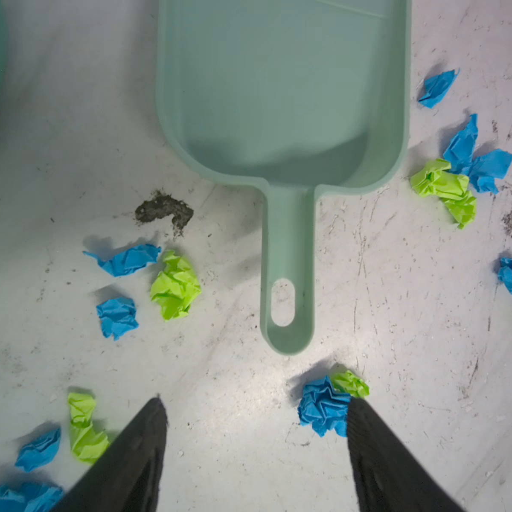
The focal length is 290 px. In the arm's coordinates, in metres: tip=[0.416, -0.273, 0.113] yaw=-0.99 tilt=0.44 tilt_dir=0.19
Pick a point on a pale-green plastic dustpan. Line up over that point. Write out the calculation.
Pale-green plastic dustpan: at (283, 79)
Where the gripper would land: (231, 327)
Error right in the image: about 0.032 m
Error up in the image: about 0.144 m
Image right, in the arm's axes = (cos(yaw), sin(yaw)) = (cos(-0.99), sin(-0.99)) = (0.549, -0.836)
Image up, in the arm's axes = (-sin(yaw), cos(yaw)) = (0.836, 0.549)
Move = error right * image right + error up * image up = 0.032 * (0.549, -0.836) + 0.144 * (0.836, 0.549) = (0.138, 0.052) m
New position = tip + move = (0.416, -0.273) + (0.138, 0.052) = (0.554, -0.221) m
Distance to move = sqrt(0.138^2 + 0.052^2) = 0.147 m
Already lined up (within 0.02 m)? 0.147 >= 0.02, so no
